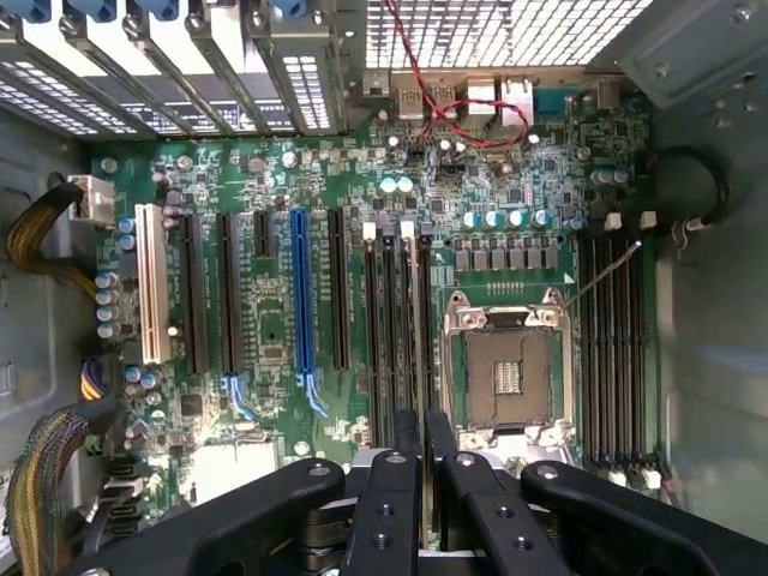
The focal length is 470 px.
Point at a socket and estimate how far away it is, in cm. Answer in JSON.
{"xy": [508, 375], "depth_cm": 27.7}
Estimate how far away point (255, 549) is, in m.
0.088
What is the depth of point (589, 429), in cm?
27.9
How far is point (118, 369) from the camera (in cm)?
26.0
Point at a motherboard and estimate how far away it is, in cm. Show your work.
Pixel: (277, 323)
Endpoints: (103, 341), (652, 273)
Apparent span = sqrt((652 - 103)^2 + (341 - 273)^2) = 553 px
Real span ≈ 32.4 cm
Depth = focal length * real span / apparent span = 470 * 32.4 / 553 = 27.5 cm
